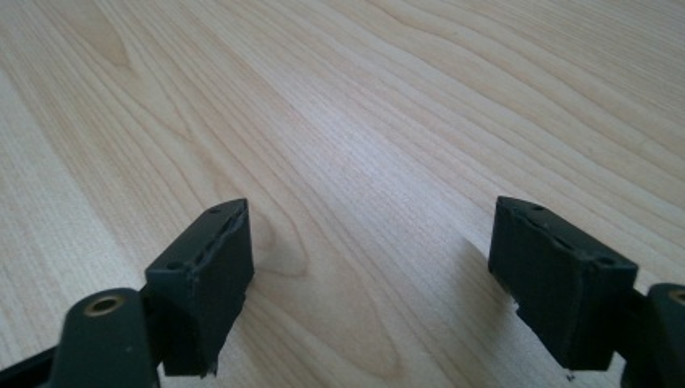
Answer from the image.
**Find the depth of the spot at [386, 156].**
Roughly 125 mm

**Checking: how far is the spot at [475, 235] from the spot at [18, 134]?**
Roughly 166 mm

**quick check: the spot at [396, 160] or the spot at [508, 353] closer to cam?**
The spot at [508, 353]

